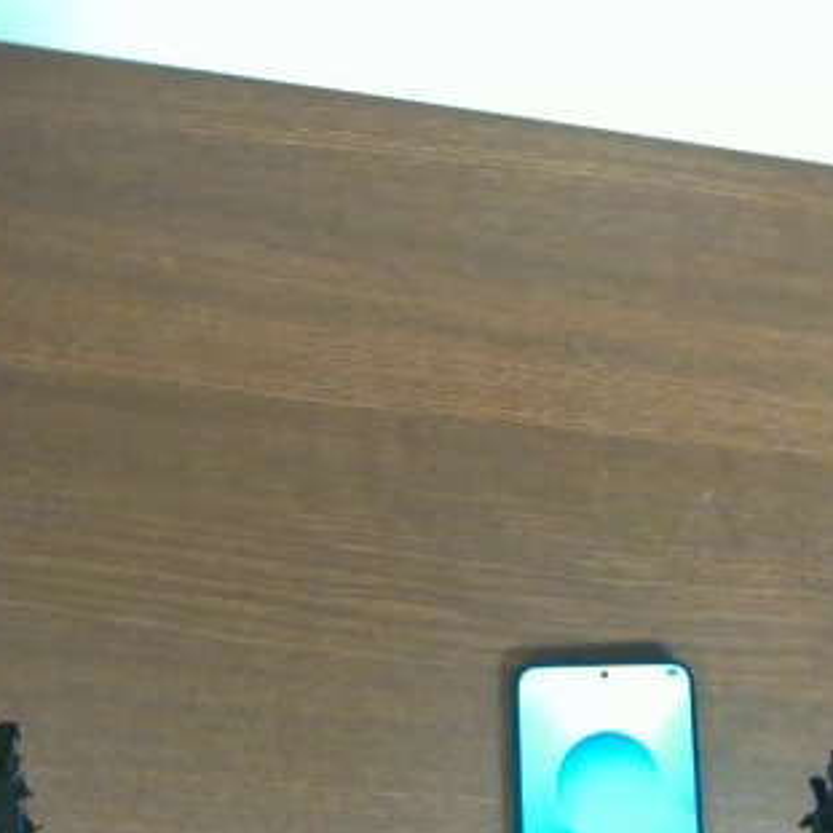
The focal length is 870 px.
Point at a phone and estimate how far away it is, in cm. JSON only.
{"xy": [606, 708], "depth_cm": 35.8}
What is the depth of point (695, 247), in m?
0.412
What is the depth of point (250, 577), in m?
0.363
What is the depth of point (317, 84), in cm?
40.1
